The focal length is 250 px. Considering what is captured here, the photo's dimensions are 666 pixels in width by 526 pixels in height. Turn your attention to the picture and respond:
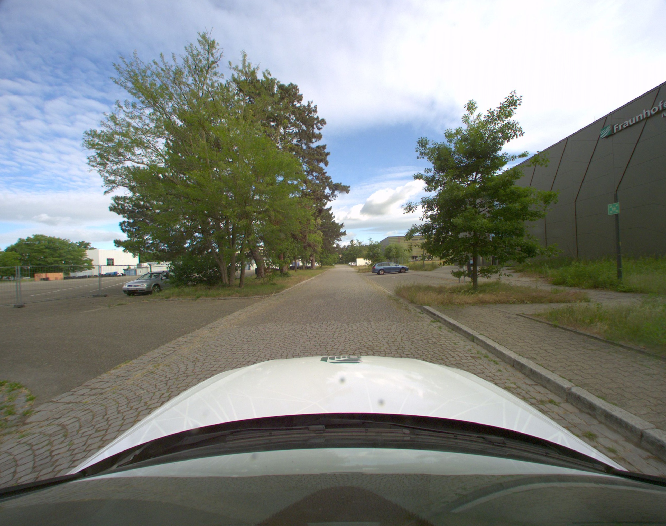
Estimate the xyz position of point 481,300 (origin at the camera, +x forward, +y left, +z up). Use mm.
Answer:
(7685, -4451, -1179)

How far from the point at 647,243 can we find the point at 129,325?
81.9ft

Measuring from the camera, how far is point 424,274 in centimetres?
2464

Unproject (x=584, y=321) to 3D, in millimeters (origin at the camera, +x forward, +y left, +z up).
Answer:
(4740, -4704, -1128)

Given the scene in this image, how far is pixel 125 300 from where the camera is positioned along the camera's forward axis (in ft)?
46.1

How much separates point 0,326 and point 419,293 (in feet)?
46.5

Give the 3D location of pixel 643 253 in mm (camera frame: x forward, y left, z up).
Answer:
(14382, -17659, 461)

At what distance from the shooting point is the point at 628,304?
467 centimetres

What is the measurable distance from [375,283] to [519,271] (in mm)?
10957

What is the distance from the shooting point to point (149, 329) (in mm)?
6710

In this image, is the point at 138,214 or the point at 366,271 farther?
the point at 366,271

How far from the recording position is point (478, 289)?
957 cm

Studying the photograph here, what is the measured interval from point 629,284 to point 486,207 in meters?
5.82

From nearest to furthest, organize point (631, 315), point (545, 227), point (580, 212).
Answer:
point (631, 315), point (580, 212), point (545, 227)

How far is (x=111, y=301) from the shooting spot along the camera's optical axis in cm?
1383

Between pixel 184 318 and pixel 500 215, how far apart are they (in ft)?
36.4

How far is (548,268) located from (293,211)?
49.0 ft

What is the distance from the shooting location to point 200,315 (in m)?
8.50

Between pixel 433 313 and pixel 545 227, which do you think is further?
pixel 545 227

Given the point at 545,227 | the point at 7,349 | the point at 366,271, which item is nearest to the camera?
the point at 7,349

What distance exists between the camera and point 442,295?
8072 mm

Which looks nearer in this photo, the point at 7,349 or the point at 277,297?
the point at 7,349

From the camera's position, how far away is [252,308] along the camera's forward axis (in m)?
9.79
